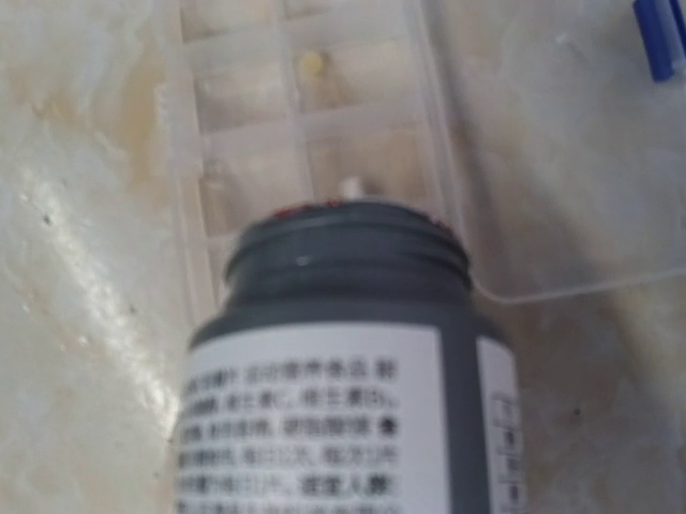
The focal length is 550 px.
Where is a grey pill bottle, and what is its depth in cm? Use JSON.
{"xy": [344, 286], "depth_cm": 6.9}
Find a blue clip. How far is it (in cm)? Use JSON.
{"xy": [660, 16], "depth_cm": 12.8}
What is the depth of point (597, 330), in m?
0.14
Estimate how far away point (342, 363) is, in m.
0.06
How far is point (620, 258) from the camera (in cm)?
13.7
